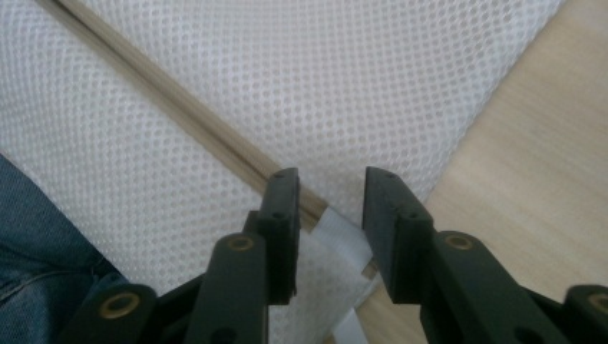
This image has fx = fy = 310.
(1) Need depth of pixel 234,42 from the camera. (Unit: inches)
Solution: I'd say 5.2 inches.
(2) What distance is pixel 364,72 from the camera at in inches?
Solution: I'd say 5.1 inches.
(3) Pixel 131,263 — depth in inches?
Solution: Close to 4.3 inches.
